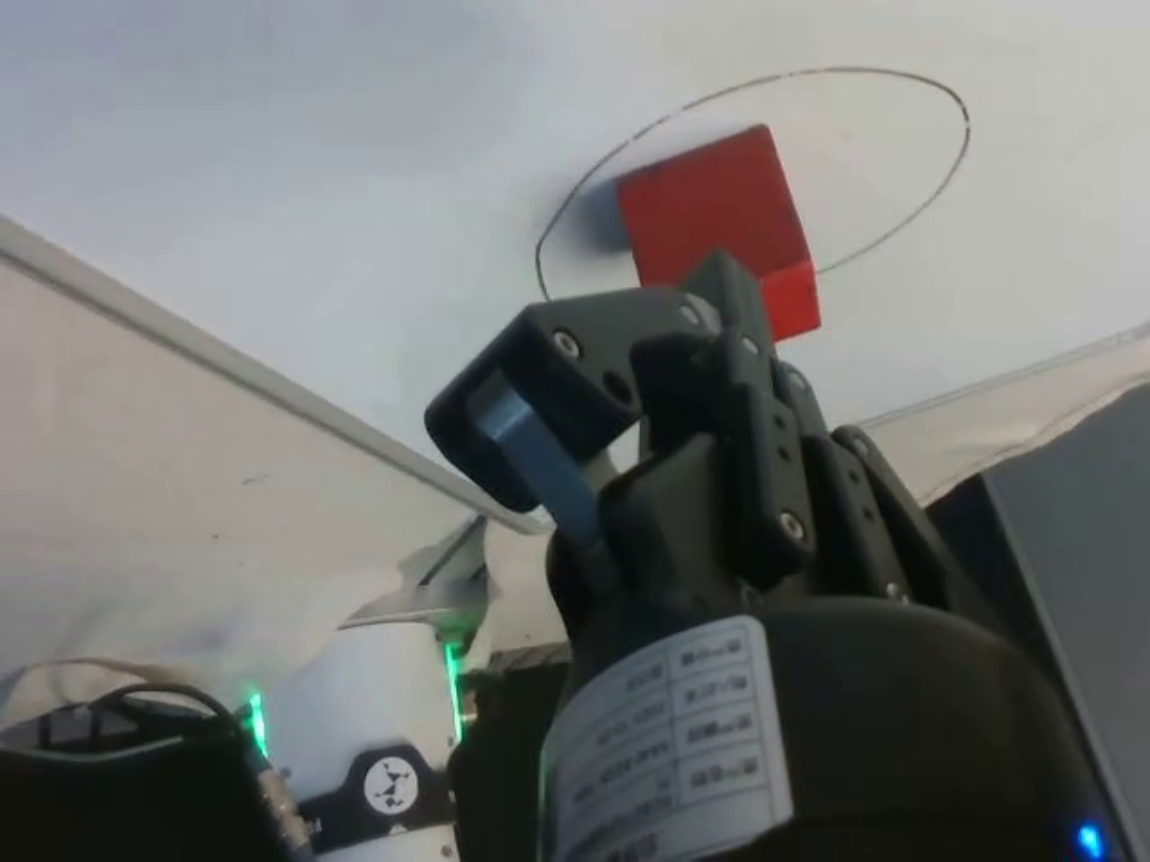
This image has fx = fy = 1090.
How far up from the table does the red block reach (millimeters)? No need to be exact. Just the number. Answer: 55
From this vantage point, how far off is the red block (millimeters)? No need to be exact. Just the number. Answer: 331
